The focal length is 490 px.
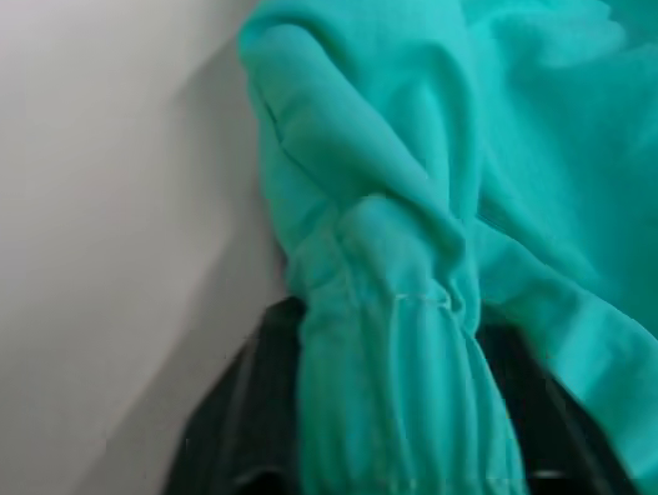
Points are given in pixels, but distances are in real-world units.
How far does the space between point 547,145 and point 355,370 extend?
0.254ft

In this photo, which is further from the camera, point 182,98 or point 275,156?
point 182,98

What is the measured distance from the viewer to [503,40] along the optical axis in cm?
11.9

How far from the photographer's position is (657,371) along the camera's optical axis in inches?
3.37

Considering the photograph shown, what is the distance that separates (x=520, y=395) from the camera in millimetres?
63

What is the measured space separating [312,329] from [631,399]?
0.06m

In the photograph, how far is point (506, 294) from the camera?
0.306ft

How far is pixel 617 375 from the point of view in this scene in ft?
0.28

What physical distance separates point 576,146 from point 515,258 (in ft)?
0.12

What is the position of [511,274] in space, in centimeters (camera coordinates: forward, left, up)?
(9.4, -3.5, -0.5)

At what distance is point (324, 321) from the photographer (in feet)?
0.22

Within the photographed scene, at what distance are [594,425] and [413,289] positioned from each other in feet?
0.10

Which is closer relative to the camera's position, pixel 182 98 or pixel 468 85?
pixel 468 85

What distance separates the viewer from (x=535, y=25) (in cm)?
12.2

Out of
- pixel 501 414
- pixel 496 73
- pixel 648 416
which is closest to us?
pixel 501 414

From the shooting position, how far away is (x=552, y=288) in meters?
0.09

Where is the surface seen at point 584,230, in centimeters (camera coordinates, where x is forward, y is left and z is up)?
(10.6, -5.7, 0.4)

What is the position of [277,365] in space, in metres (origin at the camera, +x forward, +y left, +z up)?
(0.065, 0.007, -0.016)

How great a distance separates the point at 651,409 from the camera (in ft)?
0.27

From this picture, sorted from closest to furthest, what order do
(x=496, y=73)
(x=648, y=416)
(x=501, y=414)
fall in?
1. (x=501, y=414)
2. (x=648, y=416)
3. (x=496, y=73)

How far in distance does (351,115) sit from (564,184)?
0.183ft

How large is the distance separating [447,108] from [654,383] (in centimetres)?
6.3

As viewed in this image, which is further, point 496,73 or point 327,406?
point 496,73
